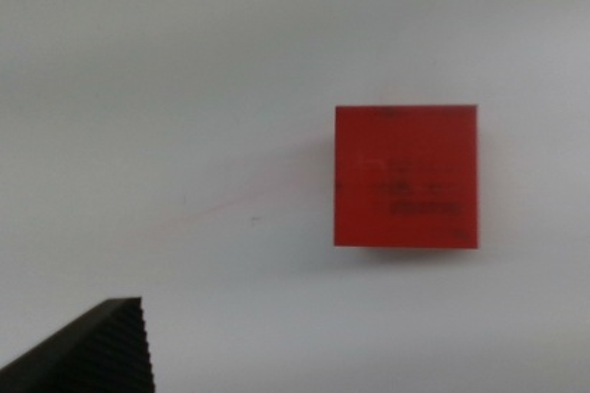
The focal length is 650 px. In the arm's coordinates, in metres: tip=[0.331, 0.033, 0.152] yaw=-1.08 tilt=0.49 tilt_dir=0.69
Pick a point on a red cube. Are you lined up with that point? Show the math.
Red cube: pixel (406, 177)
Spot straight below the gripper: (420, 295)
Gap right in the picture ~ -0.004 m
Gap up in the picture ~ 0.044 m
Picture right, in the arm's axes = (cos(yaw), sin(yaw)) = (cos(-1.08), sin(-1.08)) = (0.471, -0.882)
Picture up, in the arm's axes = (-sin(yaw), cos(yaw)) = (0.882, 0.471)
Move = gap right * picture right + gap up * picture up = -0.004 * (0.471, -0.882) + 0.044 * (0.882, 0.471) = (0.037, 0.024) m
New position = tip + move = (0.331, 0.033) + (0.037, 0.024) = (0.368, 0.057) m
Length of the move = sqrt(0.037**2 + 0.024**2) = 0.044 m
Lined up (within 0.02 m)? 0.044 >= 0.02, so no
